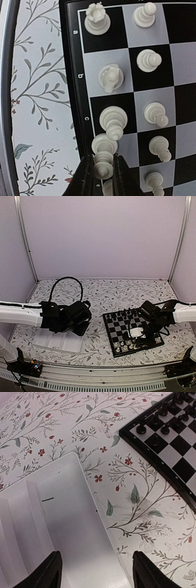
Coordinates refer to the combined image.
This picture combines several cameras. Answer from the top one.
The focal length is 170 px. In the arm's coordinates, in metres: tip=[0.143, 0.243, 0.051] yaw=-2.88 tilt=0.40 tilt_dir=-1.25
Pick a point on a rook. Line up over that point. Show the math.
Rook: pixel (97, 18)
Where the gripper would land: (102, 147)
Error right in the image ~ -0.001 m
Error up in the image ~ 0.085 m
Image right, in the arm's axes = (cos(yaw), sin(yaw)) = (cos(-2.88), sin(-2.88)) = (-0.966, -0.259)
Image up, in the arm's axes = (-sin(yaw), cos(yaw)) = (0.259, -0.966)
Move = error right * image right + error up * image up = -0.001 * (-0.966, -0.259) + 0.085 * (0.259, -0.966) = (0.023, -0.082) m
Goal = tip + move = (0.143, 0.243) + (0.023, -0.082) = (0.166, 0.161) m
Length of the move = sqrt(0.023**2 + (-0.082)**2) = 0.085 m
Lined up to begin with (within 0.02 m)? 0.085 >= 0.02, so no
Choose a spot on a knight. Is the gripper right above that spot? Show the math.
Knight: pixel (111, 77)
Where the gripper would land: (102, 147)
Error right in the image ~ 0.006 m
Error up in the image ~ 0.051 m
Image right, in the arm's axes = (cos(yaw), sin(yaw)) = (cos(-2.88), sin(-2.88)) = (-0.966, -0.259)
Image up, in the arm's axes = (-sin(yaw), cos(yaw)) = (0.259, -0.966)
Move = error right * image right + error up * image up = 0.006 * (-0.966, -0.259) + 0.051 * (0.259, -0.966) = (0.007, -0.051) m
Goal = tip + move = (0.143, 0.243) + (0.007, -0.051) = (0.150, 0.192) m
Length of the move = sqrt(0.007**2 + (-0.051)**2) = 0.051 m
Lined up (within 0.02 m)? 0.051 >= 0.02, so no
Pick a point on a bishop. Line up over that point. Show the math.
Bishop: pixel (113, 119)
Where the gripper would land: (102, 147)
Error right in the image ~ 0.007 m
Error up in the image ~ 0.023 m
Image right, in the arm's axes = (cos(yaw), sin(yaw)) = (cos(-2.88), sin(-2.88)) = (-0.966, -0.259)
Image up, in the arm's axes = (-sin(yaw), cos(yaw)) = (0.259, -0.966)
Move = error right * image right + error up * image up = 0.007 * (-0.966, -0.259) + 0.023 * (0.259, -0.966) = (-0.001, -0.024) m
Goal = tip + move = (0.143, 0.243) + (-0.001, -0.024) = (0.142, 0.219) m
Length of the move = sqrt((-0.001)**2 + (-0.024)**2) = 0.024 m
Lined up to begin with (within 0.02 m)? 0.024 >= 0.02, so no
